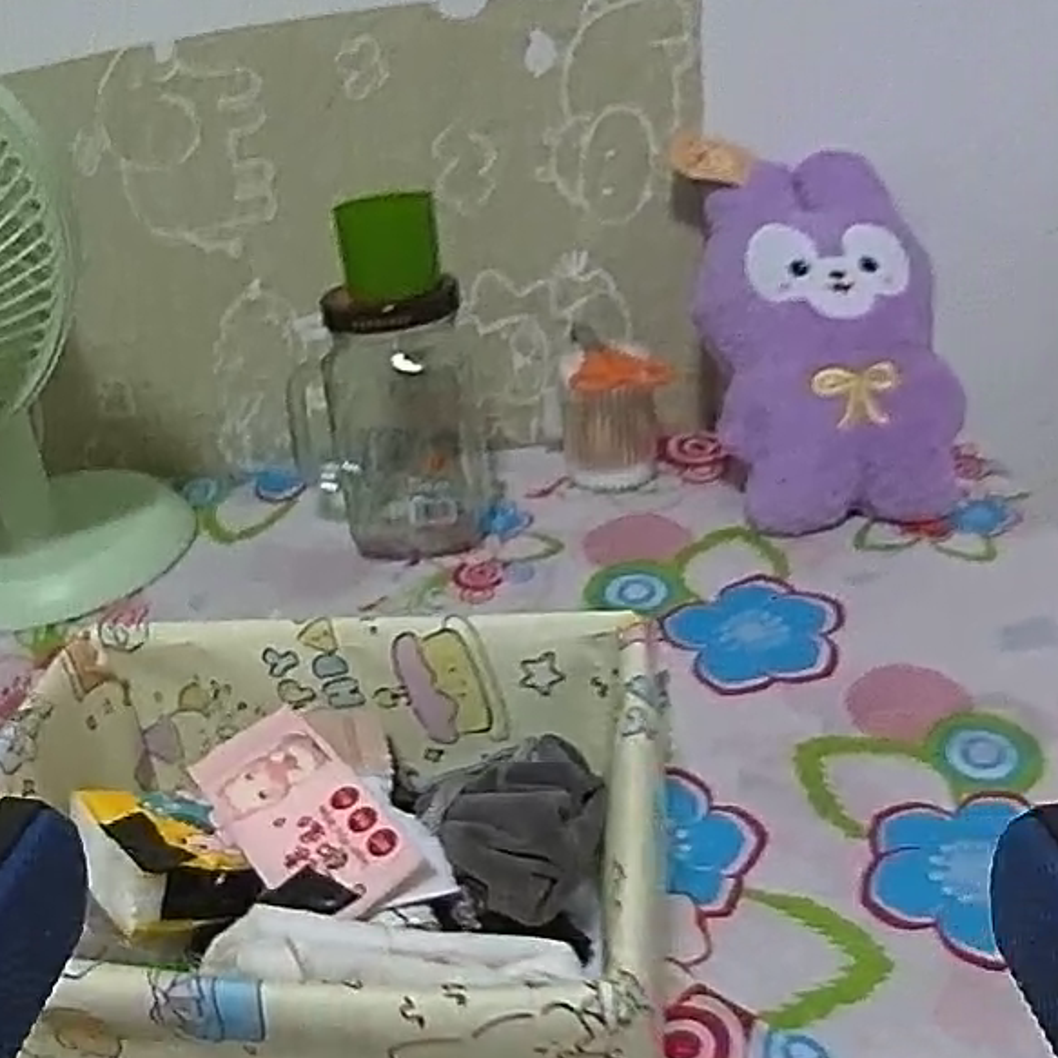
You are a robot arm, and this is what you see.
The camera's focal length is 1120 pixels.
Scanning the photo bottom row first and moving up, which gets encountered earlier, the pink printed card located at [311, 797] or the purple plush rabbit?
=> the pink printed card
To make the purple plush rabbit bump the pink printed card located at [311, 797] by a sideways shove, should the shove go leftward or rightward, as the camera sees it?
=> leftward
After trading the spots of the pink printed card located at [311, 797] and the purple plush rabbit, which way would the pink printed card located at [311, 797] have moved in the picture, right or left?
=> right
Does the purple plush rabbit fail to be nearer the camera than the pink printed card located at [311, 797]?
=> yes
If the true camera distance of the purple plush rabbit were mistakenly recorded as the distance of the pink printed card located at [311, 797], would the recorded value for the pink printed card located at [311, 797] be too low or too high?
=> too high
